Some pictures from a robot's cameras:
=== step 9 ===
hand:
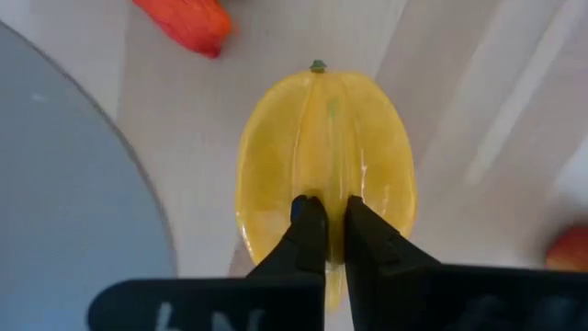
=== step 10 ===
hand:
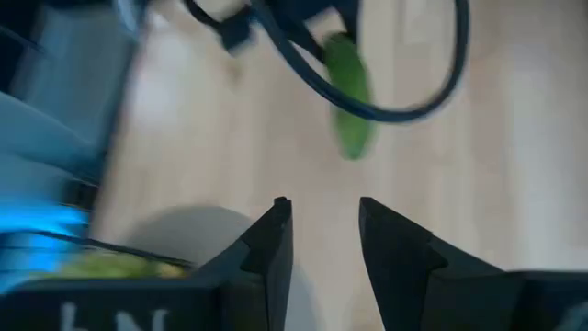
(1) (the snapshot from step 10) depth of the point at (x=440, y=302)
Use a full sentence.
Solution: Seen from the camera, the point at (x=440, y=302) lies at a depth of 59 mm.
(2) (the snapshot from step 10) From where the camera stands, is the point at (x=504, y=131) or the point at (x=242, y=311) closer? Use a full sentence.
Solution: Between the point at (x=242, y=311) and the point at (x=504, y=131), the nearer to the camera turns out to be the point at (x=242, y=311).
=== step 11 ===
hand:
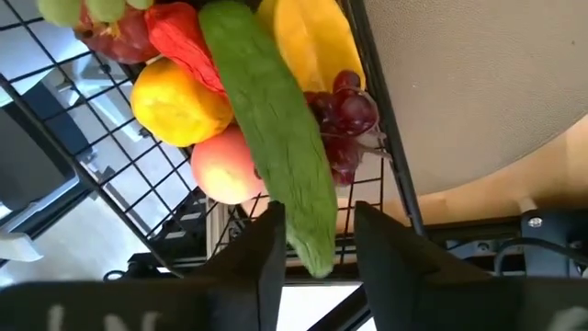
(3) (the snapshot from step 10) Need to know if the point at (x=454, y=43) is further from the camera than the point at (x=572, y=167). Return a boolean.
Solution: True
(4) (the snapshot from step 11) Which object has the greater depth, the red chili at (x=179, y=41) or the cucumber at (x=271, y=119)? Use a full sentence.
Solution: Checking the red chili at (x=179, y=41) against the cucumber at (x=271, y=119), the farther from the camera turns out to be the red chili.
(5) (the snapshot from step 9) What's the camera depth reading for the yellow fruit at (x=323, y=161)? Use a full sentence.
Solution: From the lens, the yellow fruit at (x=323, y=161) is about 103 mm away.
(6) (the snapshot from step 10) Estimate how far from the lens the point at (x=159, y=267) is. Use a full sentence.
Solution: Looking through the camera, the point at (x=159, y=267) is about 397 mm away.
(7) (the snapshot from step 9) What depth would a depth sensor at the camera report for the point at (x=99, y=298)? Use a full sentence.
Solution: The point at (x=99, y=298) is at a depth of 33 mm.
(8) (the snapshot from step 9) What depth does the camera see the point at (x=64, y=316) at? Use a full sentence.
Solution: The point at (x=64, y=316) has a depth from the camera of 232 mm.
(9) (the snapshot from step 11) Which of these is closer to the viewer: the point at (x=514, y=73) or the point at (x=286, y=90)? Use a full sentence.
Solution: In the comparison between the point at (x=514, y=73) and the point at (x=286, y=90), the closer to the camera is the point at (x=286, y=90).
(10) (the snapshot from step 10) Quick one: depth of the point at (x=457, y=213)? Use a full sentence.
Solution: The point at (x=457, y=213) appears at a camera distance of 358 mm.
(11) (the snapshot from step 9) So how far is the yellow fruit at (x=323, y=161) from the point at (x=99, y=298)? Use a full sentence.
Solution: Going straight from the yellow fruit at (x=323, y=161) to the point at (x=99, y=298) covers 79 mm.
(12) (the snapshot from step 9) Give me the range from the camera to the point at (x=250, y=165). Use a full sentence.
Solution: The distance between the lens and the point at (x=250, y=165) is 119 mm.
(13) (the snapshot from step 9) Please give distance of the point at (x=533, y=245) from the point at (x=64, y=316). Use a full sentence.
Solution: The point at (x=533, y=245) and the point at (x=64, y=316) are 361 mm apart.
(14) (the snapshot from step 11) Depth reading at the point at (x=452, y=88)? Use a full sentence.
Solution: The scene depth at the point at (x=452, y=88) is 223 mm.
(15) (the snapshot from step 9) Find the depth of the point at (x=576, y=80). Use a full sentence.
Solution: From the look of it, the point at (x=576, y=80) is 168 mm from the camera.
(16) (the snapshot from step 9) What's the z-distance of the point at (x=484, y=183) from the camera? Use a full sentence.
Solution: The depth of the point at (x=484, y=183) is 192 mm.
